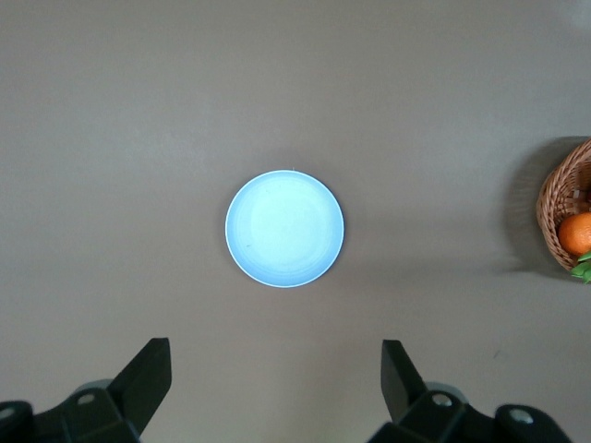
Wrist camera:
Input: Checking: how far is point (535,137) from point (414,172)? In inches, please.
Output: 8.4 in.
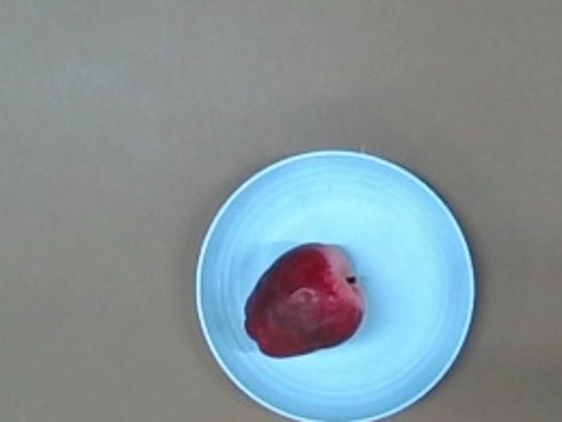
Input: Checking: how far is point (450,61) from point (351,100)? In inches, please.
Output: 3.0 in.
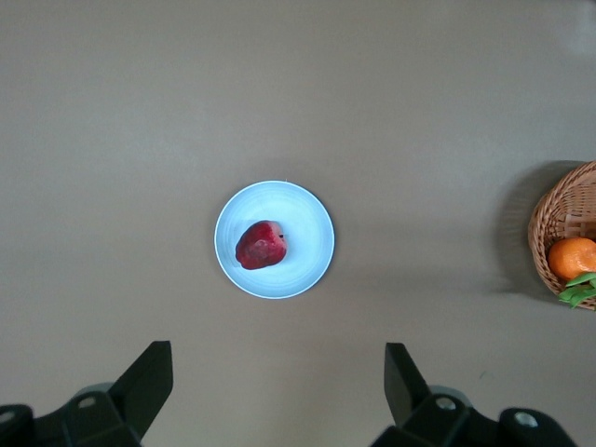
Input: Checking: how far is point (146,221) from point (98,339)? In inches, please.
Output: 9.3 in.
